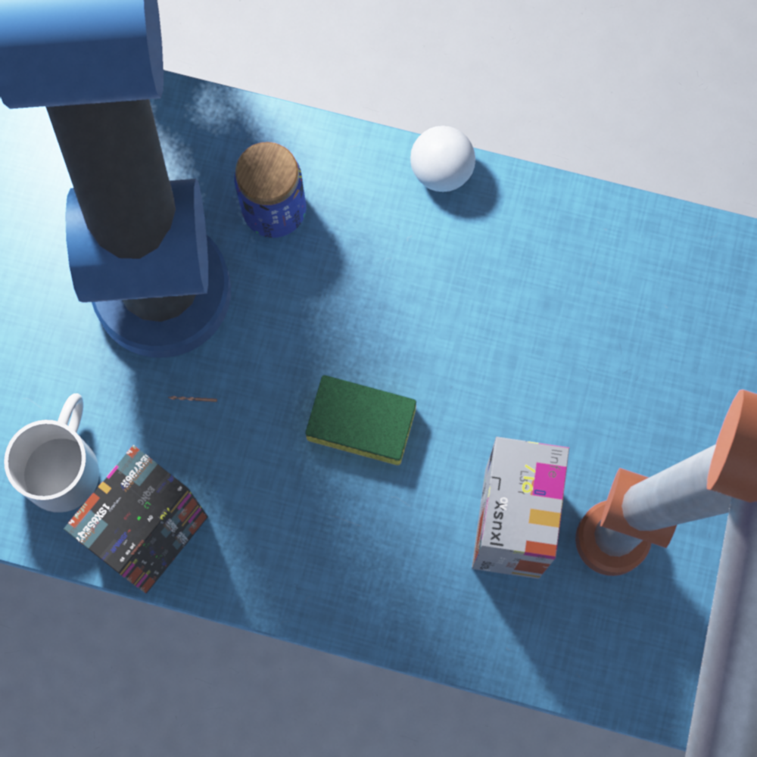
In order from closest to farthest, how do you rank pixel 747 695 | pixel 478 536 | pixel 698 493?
1. pixel 747 695
2. pixel 698 493
3. pixel 478 536

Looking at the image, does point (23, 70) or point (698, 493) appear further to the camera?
point (23, 70)

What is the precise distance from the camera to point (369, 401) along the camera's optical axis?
155.4cm

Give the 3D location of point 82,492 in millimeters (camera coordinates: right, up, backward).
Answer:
(-289, -111, -1528)

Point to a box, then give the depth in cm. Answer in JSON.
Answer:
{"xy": [521, 508], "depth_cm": 139.6}

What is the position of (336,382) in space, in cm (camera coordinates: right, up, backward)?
(-4.2, -0.4, -155.8)

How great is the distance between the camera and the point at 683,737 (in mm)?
1504

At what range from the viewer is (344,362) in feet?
5.235

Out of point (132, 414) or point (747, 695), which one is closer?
point (747, 695)

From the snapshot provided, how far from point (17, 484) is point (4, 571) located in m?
0.754

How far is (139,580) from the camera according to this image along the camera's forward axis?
1.473 meters

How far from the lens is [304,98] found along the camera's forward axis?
7.813 ft

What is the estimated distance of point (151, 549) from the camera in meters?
1.430

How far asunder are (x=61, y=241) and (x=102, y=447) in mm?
224

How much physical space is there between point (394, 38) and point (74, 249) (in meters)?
1.119

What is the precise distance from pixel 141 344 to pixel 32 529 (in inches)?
8.37

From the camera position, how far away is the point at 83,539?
1386 millimetres

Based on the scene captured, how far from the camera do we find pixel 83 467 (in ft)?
4.901

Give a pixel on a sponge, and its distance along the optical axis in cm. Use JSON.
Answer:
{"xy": [360, 419], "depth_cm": 154.9}
